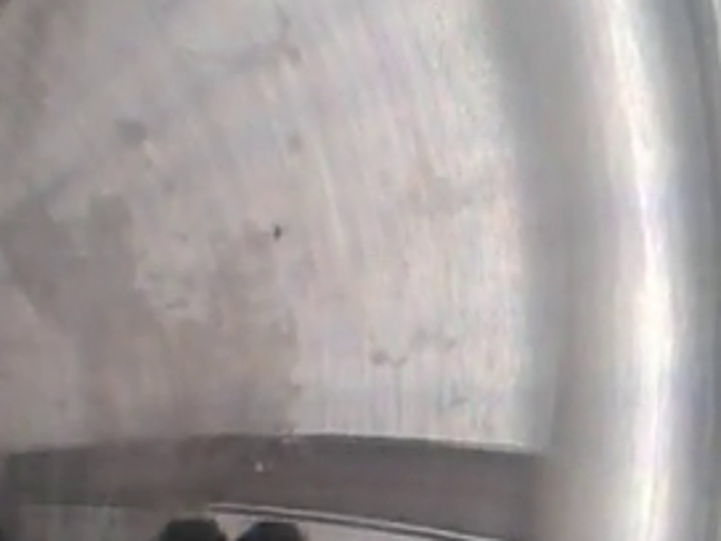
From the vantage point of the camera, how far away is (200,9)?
0.14 m

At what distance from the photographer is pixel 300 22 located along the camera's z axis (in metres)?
0.14

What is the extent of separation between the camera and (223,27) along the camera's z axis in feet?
0.45

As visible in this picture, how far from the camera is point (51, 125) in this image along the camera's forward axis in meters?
0.12

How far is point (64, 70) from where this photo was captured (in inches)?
4.90

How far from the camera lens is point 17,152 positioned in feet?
0.40
